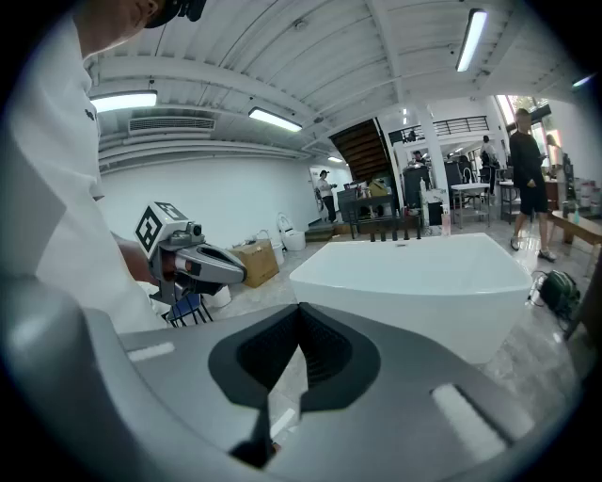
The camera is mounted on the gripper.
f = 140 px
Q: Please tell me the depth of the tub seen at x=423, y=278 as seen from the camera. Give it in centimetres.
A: 68.8cm
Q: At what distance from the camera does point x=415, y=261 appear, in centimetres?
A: 86.1cm
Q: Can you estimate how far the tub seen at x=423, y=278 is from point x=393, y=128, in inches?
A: 358.7in
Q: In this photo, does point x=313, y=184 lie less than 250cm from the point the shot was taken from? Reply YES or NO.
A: NO
